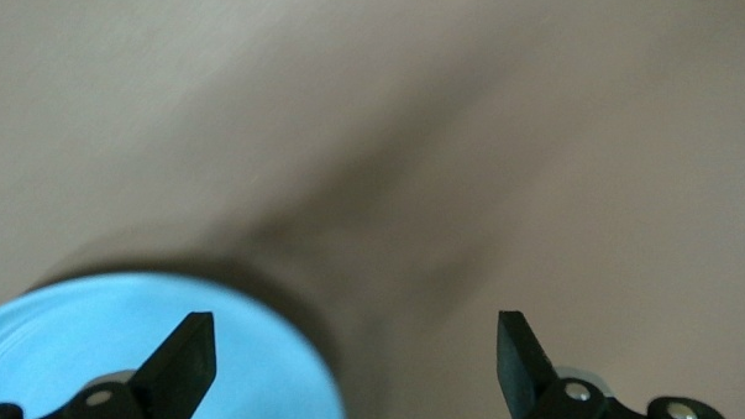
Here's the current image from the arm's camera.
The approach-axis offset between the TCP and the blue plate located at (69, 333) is 5.5 cm.
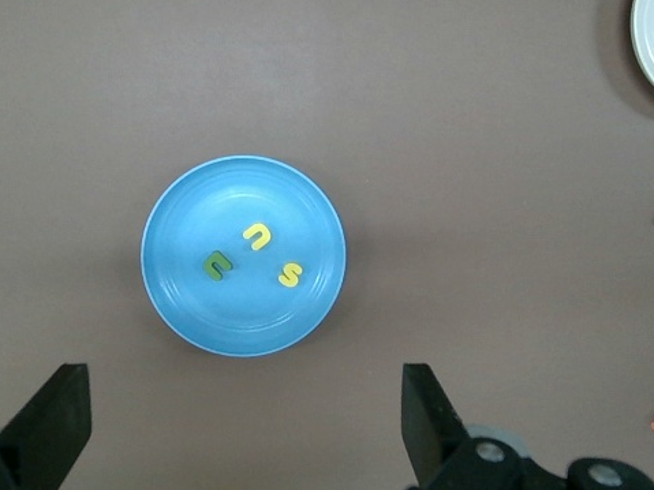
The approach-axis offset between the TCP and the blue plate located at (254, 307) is 35.9 cm.
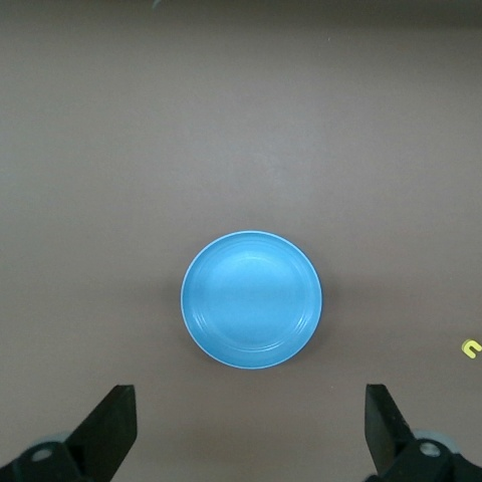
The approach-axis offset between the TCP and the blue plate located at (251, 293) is 39.7 cm.
